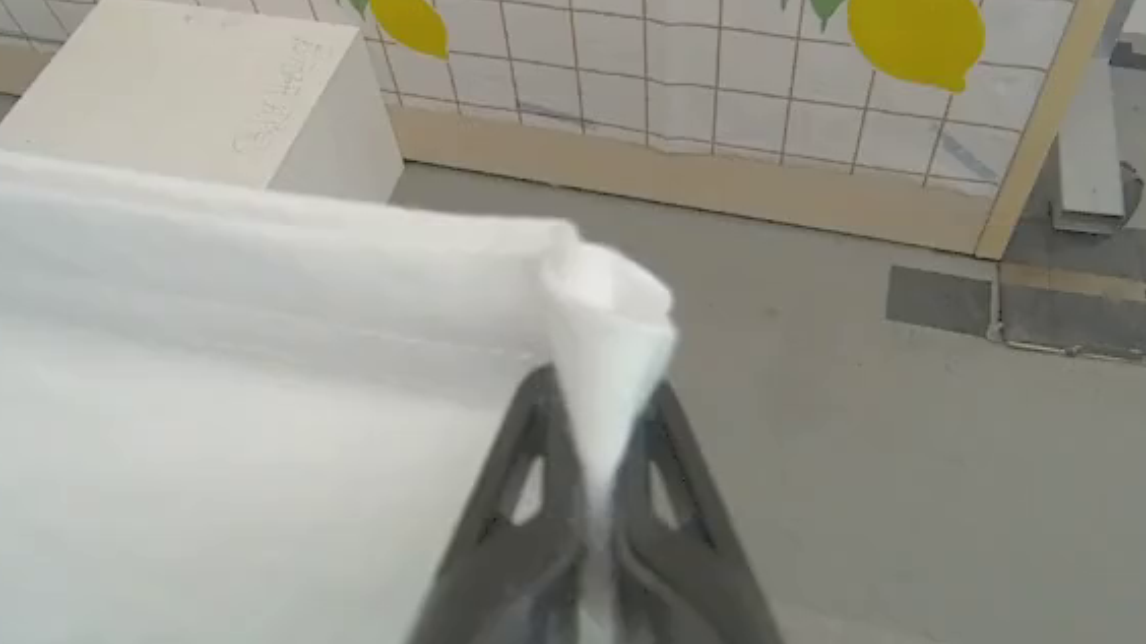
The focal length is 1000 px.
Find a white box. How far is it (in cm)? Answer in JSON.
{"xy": [189, 90], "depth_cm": 70.6}
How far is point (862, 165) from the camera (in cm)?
68.9
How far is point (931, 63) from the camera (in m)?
0.605
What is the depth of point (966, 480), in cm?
63.7
